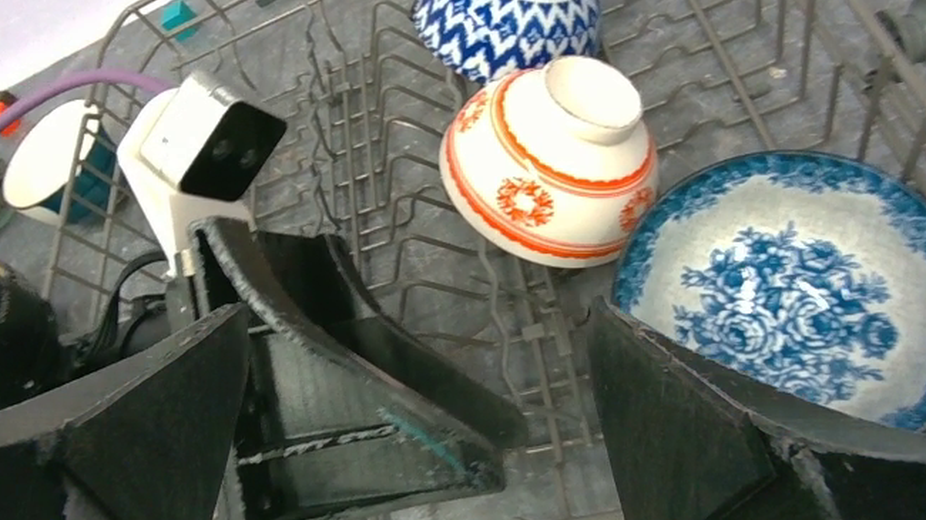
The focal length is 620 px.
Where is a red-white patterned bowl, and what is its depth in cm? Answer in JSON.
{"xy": [549, 167], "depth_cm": 26.8}
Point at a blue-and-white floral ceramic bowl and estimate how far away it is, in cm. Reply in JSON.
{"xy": [507, 10], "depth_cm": 32.6}
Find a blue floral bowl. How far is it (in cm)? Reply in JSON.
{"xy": [797, 267], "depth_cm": 26.1}
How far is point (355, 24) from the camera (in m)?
0.52
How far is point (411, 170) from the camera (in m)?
0.42
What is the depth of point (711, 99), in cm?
34.4
